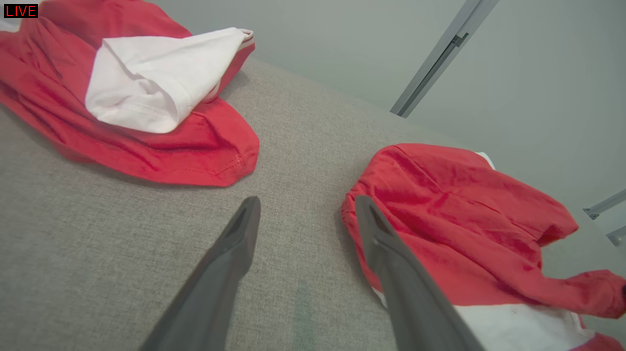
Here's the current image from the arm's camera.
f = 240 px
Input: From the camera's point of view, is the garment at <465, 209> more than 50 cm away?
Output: no
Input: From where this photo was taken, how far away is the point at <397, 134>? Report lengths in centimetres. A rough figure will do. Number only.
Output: 35
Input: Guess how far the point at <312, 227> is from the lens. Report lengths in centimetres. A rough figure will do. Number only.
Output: 19
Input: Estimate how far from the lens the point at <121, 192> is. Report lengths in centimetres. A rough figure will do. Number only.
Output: 15
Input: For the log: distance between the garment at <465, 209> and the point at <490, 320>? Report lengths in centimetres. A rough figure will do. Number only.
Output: 9
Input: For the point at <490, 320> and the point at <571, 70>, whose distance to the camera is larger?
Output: point at <571, 70>
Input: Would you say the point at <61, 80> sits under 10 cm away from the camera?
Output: no
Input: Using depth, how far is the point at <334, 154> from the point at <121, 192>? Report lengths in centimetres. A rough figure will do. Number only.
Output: 18
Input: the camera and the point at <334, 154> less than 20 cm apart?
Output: no
